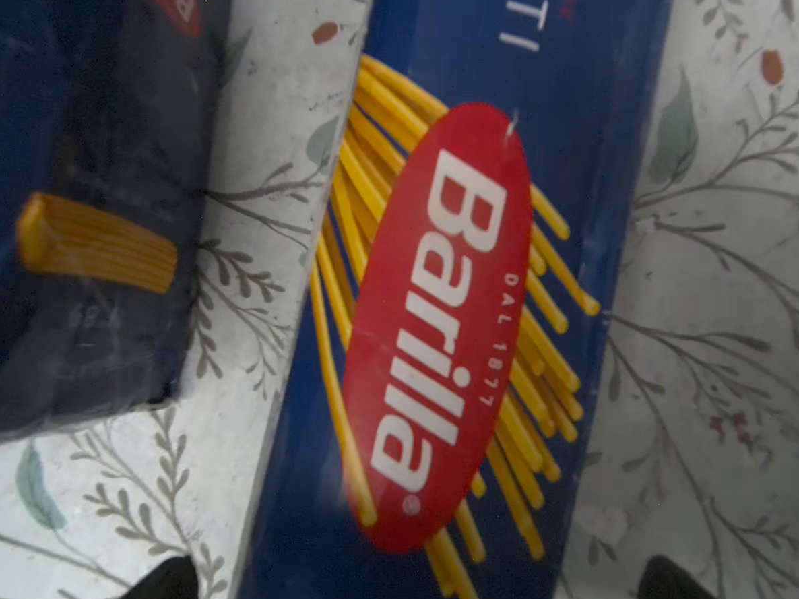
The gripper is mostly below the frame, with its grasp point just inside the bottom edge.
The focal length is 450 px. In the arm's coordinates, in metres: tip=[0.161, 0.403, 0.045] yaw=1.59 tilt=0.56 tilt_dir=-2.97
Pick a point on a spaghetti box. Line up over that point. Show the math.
Spaghetti box: pixel (424, 349)
Where the gripper would land: (412, 582)
Offset right in the picture ≈ 0.004 m
Offset up in the picture ≈ 0.045 m
Picture right, in the arm's axes = (cos(yaw), sin(yaw)) = (cos(1.59), sin(1.59)) = (-0.019, 1.000)
Picture up, in the arm's axes = (-sin(yaw), cos(yaw)) = (-1.000, -0.019)
Move = offset right * picture right + offset up * picture up = 0.004 * (-0.019, 1.000) + 0.045 * (-1.000, -0.019) = (-0.045, 0.003) m
New position = tip + move = (0.161, 0.403) + (-0.045, 0.003) = (0.116, 0.406) m
Length of the move = sqrt((-0.045)^2 + 0.003^2) = 0.045 m
Lined up already (within 0.02 m)? 0.045 >= 0.02, so no
